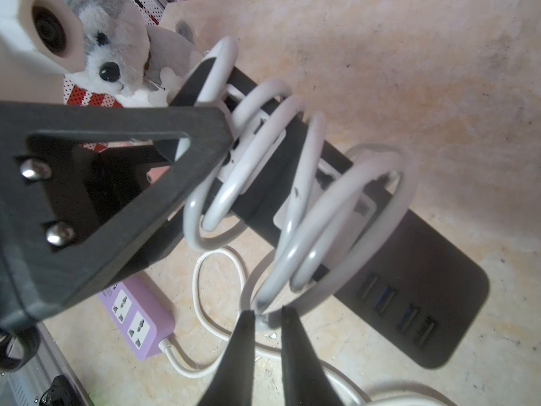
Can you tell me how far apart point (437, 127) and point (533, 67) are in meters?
0.090

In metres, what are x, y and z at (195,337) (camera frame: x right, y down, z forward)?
(-0.102, 0.169, 0.309)

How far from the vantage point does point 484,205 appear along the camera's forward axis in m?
0.213

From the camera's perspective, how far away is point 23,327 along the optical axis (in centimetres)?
6.9

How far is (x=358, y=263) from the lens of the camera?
3.49 inches

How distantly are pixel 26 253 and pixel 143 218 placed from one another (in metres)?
0.032

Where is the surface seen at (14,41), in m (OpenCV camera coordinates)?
(-0.113, -0.066, 0.097)

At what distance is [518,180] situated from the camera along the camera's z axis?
20.7cm

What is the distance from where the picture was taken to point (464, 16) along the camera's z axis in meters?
0.252

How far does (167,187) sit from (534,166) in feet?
0.976

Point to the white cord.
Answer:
(312, 148)

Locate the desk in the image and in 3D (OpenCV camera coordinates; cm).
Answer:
(431, 88), at (17.6, -11.7, 25.1)

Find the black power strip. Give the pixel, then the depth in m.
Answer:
[431,280], 0.100 m

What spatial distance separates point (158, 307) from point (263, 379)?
176 millimetres

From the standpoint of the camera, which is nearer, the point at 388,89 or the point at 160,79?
the point at 388,89

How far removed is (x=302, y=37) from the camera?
337 millimetres

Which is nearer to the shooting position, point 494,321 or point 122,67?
point 494,321

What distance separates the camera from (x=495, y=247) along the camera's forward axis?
0.670 ft

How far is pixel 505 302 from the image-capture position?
195 mm

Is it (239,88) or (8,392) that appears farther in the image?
(8,392)
